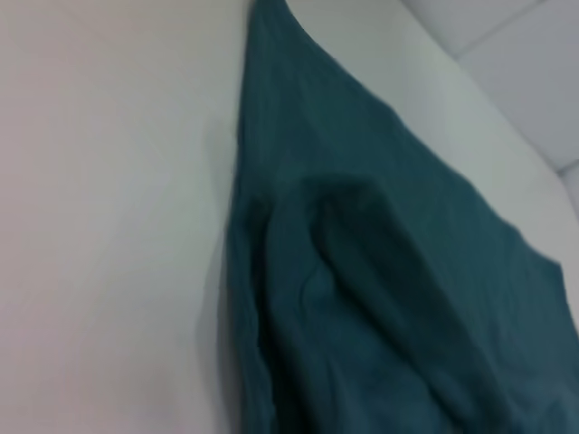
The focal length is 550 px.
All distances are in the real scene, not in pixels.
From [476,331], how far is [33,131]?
1.156 feet

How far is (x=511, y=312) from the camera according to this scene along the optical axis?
1.686 feet

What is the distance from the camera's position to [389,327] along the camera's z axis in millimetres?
327

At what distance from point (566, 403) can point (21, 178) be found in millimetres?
481

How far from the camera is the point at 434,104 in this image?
26.99 inches

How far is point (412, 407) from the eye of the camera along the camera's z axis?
0.31m

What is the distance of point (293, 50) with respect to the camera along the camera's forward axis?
1.474 ft

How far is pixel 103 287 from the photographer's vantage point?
0.21 metres

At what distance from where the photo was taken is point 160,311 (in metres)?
0.23

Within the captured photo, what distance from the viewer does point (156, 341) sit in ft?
0.72

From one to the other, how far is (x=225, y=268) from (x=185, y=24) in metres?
0.18

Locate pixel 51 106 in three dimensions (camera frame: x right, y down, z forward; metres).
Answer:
(-0.101, -0.050, 0.242)

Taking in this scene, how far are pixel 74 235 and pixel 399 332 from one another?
197 millimetres

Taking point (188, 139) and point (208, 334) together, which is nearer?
point (208, 334)

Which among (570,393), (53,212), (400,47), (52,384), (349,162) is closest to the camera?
(52,384)

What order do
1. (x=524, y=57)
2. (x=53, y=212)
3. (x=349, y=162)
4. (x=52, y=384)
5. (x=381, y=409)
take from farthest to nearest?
(x=524, y=57) → (x=349, y=162) → (x=381, y=409) → (x=53, y=212) → (x=52, y=384)

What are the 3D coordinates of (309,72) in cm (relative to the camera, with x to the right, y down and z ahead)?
(2.2, -12.1, 45.3)

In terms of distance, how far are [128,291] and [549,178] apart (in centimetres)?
94.0

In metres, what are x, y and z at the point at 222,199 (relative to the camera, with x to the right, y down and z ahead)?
(-0.033, -0.011, 0.296)

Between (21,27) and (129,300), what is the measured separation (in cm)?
13.7

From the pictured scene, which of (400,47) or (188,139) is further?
(400,47)

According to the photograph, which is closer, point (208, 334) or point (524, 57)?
point (208, 334)

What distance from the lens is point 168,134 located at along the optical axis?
11.41 inches
